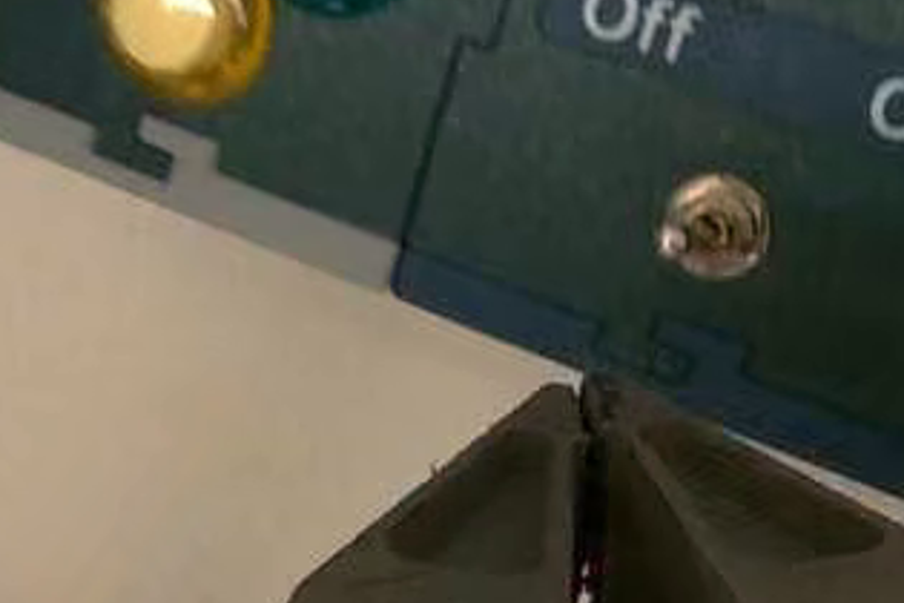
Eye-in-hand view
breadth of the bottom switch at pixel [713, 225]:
0.017 m.
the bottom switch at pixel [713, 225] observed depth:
0.198 m.
